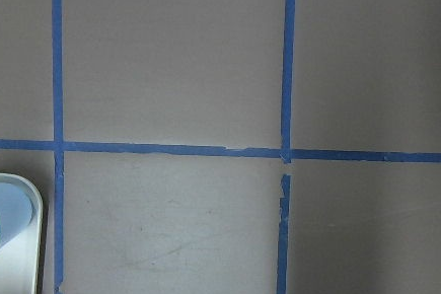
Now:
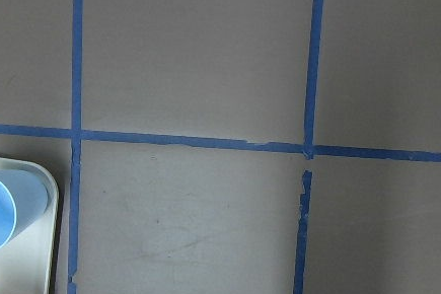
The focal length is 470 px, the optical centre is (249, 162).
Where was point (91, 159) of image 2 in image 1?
[74, 170]
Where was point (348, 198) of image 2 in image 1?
[326, 200]
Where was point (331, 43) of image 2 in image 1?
[304, 49]
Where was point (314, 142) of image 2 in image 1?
[291, 146]
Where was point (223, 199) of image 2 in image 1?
[204, 205]
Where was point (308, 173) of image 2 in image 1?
[287, 177]
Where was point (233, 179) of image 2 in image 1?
[214, 186]
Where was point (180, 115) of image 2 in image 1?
[160, 124]
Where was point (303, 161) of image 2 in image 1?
[281, 165]
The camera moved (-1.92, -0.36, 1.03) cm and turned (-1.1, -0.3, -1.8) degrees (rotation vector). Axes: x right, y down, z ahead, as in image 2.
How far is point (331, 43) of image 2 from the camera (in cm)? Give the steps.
Same point in image 1: (304, 49)
Lens distortion: small
Without the rotation = (304, 49) rotated by (1.1, 0.3, 1.8) degrees = (310, 41)
Disparity in x = 310 - 331 = -21 px
Pixels from centre = 310 - 249 = 61 px
Depth = (focal length × move right - pixels from centre × move ahead) / disparity = (470 × (-1.92) - 61 × 1.03) / (-21) = (-902.4 - 62.83) / (-21) = -965.23 / (-21) = 46.0 cm
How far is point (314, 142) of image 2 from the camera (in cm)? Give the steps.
Same point in image 1: (291, 146)
Lens distortion: small
Without the rotation = (291, 146) rotated by (1.1, 0.3, 1.8) degrees = (294, 138)
Disparity in x = 294 - 314 = -20 px
Pixels from centre = 294 - 249 = 45 px
Depth = (focal length × move right - pixels from centre × move ahead) / disparity = (470 × (-1.92) - 45 × 1.03) / (-20) = (-902.4 - 46.35) / (-20) = -948.75 / (-20) = 47.4 cm
